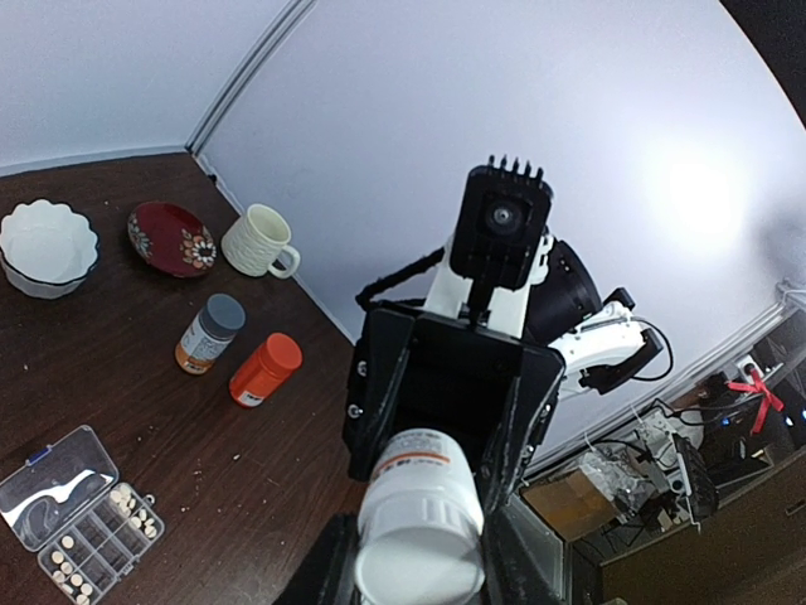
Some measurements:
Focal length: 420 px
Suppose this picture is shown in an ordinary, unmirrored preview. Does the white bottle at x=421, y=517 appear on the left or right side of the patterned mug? right
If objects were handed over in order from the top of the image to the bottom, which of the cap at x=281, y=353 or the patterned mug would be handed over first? the patterned mug
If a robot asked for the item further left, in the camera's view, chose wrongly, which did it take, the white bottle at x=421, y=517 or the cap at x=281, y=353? the white bottle
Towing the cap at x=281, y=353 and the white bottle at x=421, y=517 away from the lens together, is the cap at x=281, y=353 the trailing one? no
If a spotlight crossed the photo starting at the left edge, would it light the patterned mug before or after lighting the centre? before
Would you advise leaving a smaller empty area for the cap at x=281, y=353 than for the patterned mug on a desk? yes
